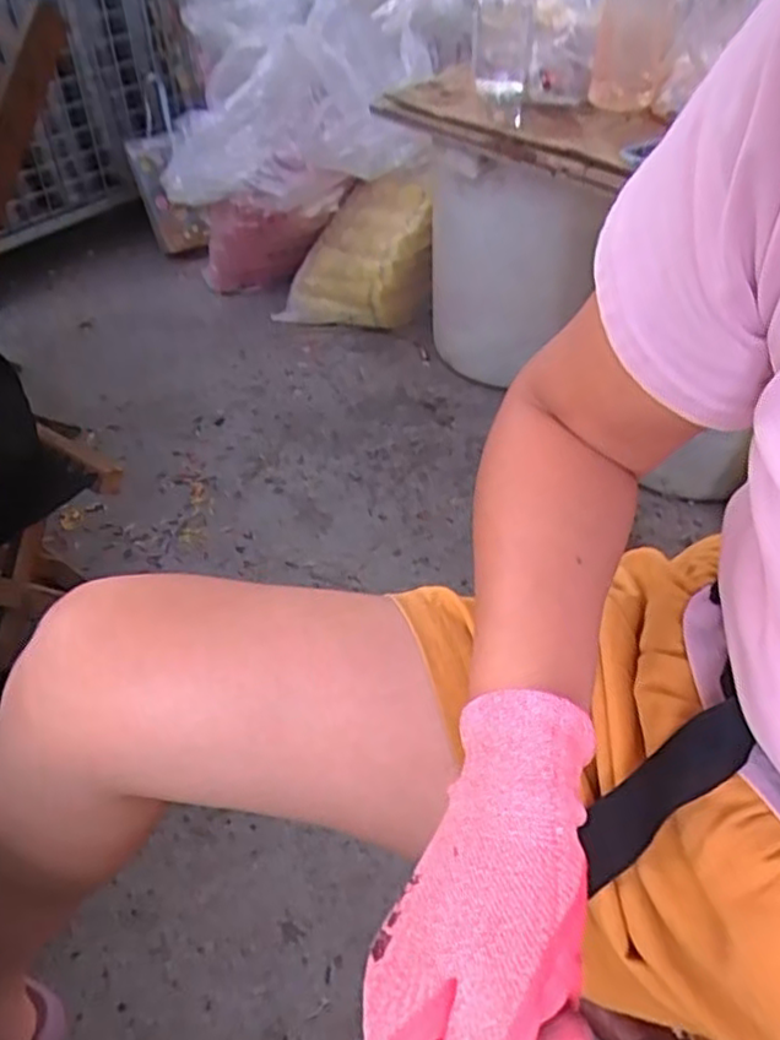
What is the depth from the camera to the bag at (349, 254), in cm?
152.8
